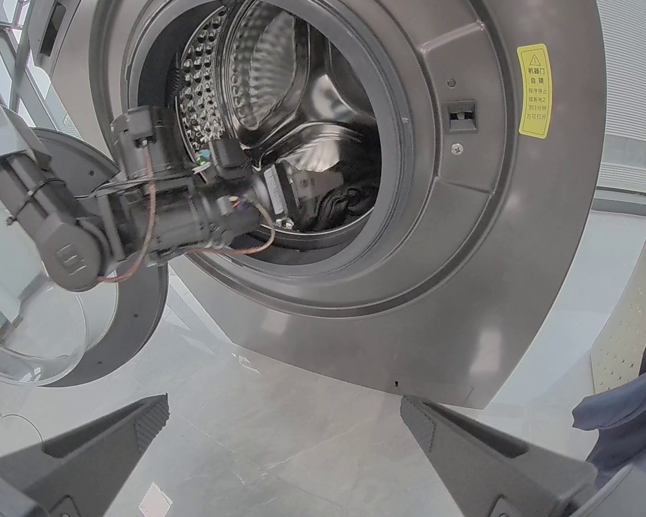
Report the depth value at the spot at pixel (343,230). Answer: Estimated at 32.3 cm.
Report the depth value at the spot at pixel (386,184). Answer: Estimated at 19.1 cm.
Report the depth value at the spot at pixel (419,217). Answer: Estimated at 20.2 cm.
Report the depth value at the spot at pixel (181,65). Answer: Estimated at 22.8 cm.
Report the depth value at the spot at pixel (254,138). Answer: Estimated at 53.8 cm.
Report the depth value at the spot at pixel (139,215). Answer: Estimated at 17.1 cm.
